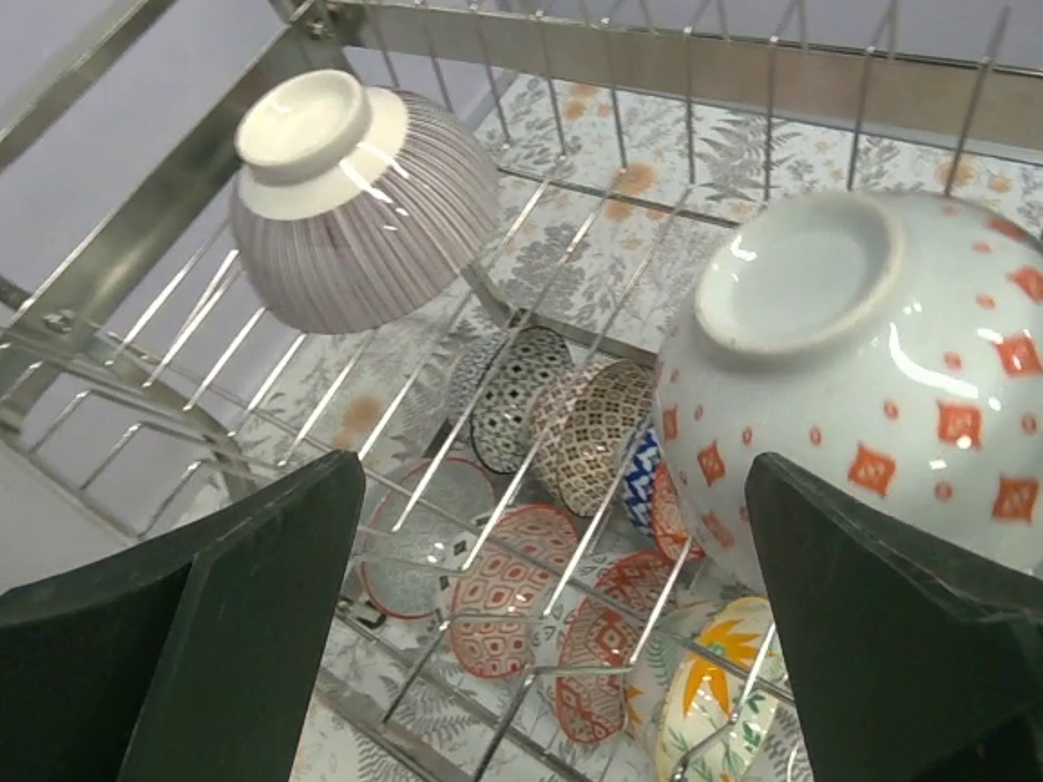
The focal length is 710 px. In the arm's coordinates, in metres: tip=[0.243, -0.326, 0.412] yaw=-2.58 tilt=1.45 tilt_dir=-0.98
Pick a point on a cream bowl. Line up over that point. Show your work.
Cream bowl: pixel (897, 343)
Where the gripper would land: (678, 676)
Offset right in the picture ≈ 0.074 m
Offset up in the picture ≈ 0.022 m
Picture right, in the arm's axes = (cos(yaw), sin(yaw)) = (cos(-2.58), sin(-2.58)) = (-0.846, -0.533)
Picture up, in the arm's axes = (-sin(yaw), cos(yaw)) = (0.533, -0.846)
Move = offset right · picture right + offset up · picture up = 0.074 · (-0.846, -0.533) + 0.022 · (0.533, -0.846) = (-0.051, -0.058) m
Goal = tip + move = (0.243, -0.326) + (-0.051, -0.058) = (0.192, -0.384) m
Length of the move = √((-0.051)² + (-0.058)²) = 0.077 m
Lined up already (within 0.02 m)? 0.077 ≥ 0.02, so no
